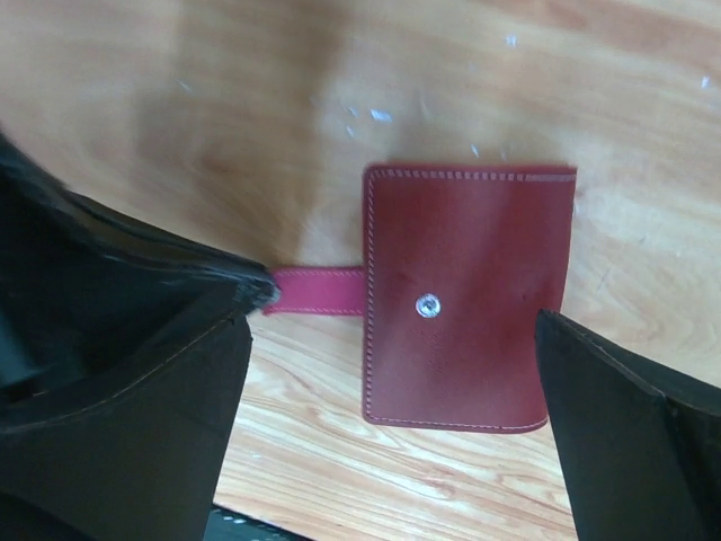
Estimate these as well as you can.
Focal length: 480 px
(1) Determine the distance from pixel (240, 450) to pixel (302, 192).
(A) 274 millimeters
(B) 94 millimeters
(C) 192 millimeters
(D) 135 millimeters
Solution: D
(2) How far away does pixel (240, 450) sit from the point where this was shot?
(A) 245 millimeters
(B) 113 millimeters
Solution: A
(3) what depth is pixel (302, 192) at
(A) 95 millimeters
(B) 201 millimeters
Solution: B
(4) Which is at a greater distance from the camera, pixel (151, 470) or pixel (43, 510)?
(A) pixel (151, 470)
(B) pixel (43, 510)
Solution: A
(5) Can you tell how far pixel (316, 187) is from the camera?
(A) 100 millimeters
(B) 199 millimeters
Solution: B
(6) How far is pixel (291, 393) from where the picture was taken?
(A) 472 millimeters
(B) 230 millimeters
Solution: B
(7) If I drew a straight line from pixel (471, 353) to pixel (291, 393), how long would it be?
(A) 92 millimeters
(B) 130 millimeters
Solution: A
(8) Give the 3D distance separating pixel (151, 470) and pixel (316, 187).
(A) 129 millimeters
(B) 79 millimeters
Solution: A
